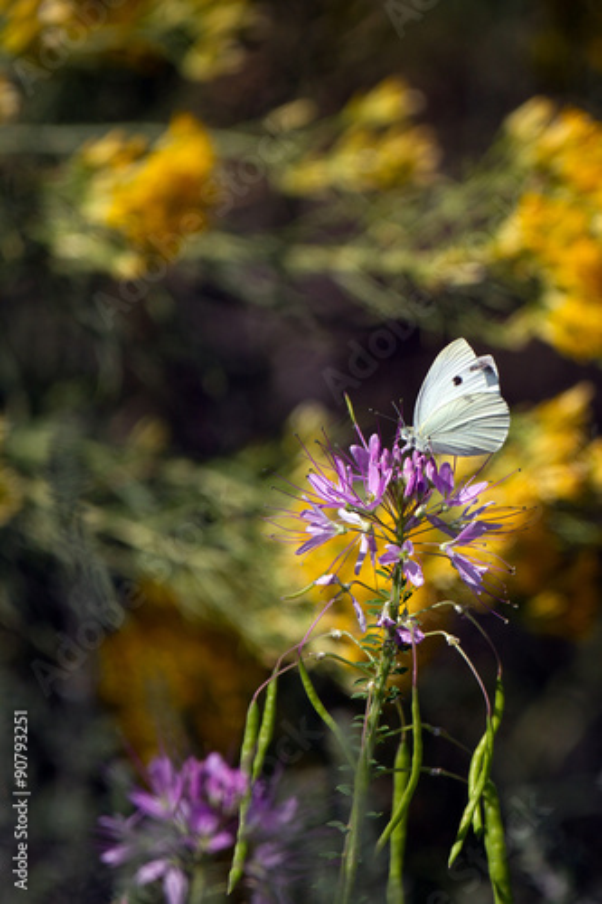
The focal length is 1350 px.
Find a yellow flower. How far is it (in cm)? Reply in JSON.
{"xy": [154, 187], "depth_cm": 43.1}
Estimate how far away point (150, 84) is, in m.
0.598
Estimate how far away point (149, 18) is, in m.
0.466
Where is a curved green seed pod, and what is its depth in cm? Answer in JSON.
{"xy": [252, 769], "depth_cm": 29.4}
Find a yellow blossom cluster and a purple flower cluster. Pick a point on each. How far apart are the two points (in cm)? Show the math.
Yellow blossom cluster: pixel (371, 147), depth ≈ 48.9 cm
Purple flower cluster: pixel (400, 514), depth ≈ 28.2 cm
Difference in the image plane ≈ 12.3 cm
Depth difference = 48.9 - 28.2 = 20.7 cm
Total distance = √(difference in the image plane² + depth difference²) = √(12.3² + 20.7²) = 24.1 cm
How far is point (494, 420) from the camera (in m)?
0.295
